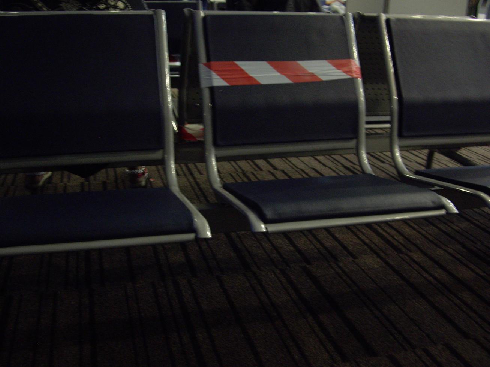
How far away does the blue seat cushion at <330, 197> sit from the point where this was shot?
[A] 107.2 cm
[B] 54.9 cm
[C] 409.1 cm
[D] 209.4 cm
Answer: [D] 209.4 cm
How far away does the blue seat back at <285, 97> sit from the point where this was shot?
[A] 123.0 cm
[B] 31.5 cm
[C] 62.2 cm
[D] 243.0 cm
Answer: [D] 243.0 cm
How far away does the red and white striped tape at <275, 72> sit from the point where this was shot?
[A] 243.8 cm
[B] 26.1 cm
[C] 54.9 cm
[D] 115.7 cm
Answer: [A] 243.8 cm
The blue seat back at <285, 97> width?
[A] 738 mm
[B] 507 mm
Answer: [B] 507 mm
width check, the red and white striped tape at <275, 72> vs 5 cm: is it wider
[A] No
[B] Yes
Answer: [B] Yes
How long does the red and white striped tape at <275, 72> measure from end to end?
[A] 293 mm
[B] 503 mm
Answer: [B] 503 mm
